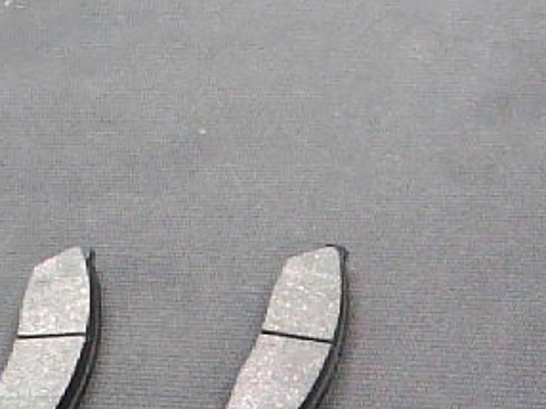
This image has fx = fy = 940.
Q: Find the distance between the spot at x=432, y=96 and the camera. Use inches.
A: That's 19.5 inches.
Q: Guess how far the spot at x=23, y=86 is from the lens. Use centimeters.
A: That's 55.9 centimeters.
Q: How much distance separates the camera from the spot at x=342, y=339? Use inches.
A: I'd estimate 15.9 inches.
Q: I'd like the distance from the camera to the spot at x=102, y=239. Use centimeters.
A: It's 47.2 centimeters away.
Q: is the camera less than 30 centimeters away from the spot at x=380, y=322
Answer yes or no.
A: no
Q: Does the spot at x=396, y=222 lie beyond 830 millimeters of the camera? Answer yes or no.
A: no
